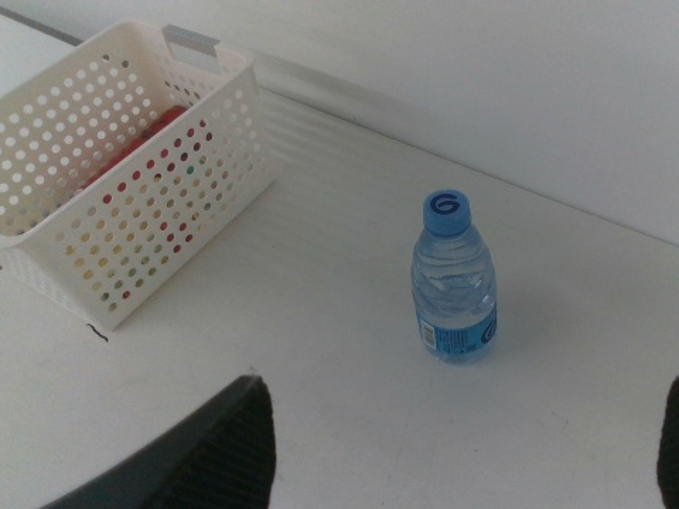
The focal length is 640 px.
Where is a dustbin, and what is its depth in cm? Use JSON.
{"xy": [122, 170], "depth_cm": 49.2}
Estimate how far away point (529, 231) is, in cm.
61.3
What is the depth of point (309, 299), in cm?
57.5
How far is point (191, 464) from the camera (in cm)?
8.6
